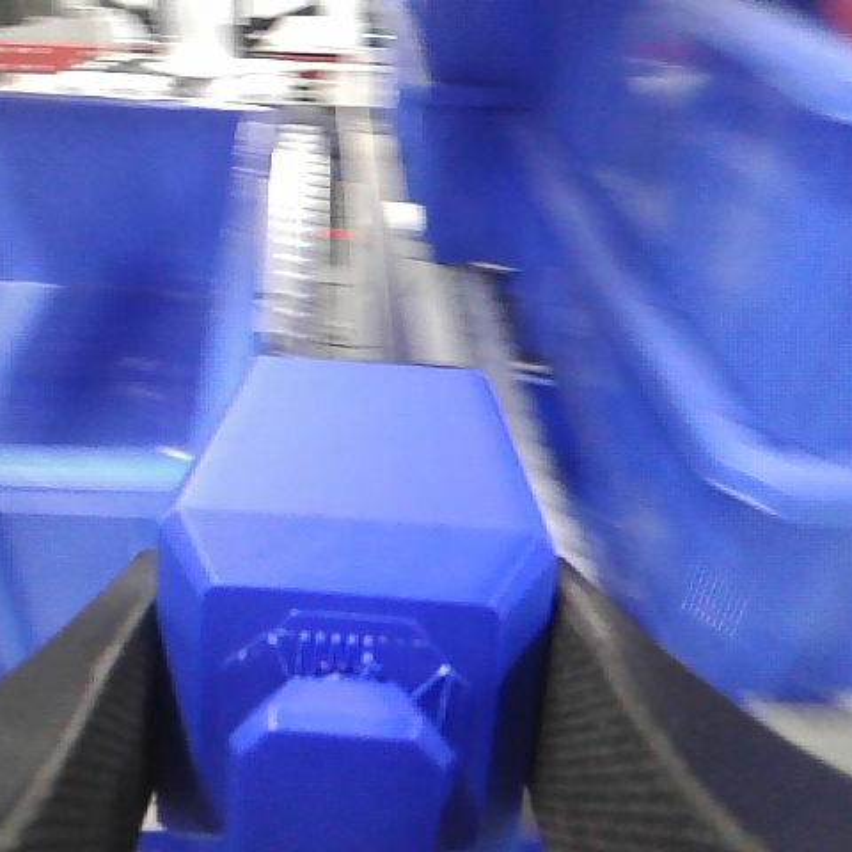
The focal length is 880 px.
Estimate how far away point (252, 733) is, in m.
0.089
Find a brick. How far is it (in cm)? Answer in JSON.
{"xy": [345, 462], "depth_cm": 11.5}
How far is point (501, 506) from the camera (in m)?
0.105
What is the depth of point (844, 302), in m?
0.346
